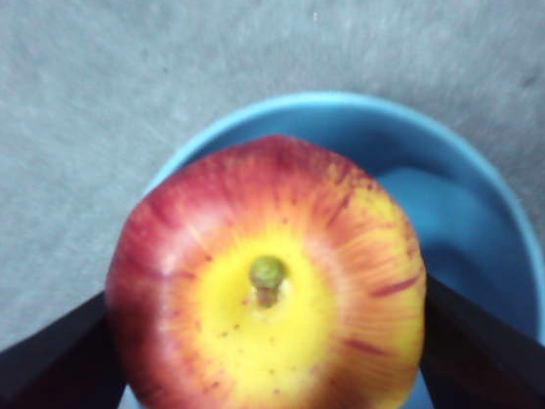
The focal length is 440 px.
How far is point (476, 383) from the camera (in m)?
0.083
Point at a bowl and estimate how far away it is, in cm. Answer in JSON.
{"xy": [480, 248], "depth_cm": 14.0}
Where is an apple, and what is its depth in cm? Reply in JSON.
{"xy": [265, 282], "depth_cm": 8.3}
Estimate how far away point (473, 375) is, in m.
0.084
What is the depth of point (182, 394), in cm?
8.4
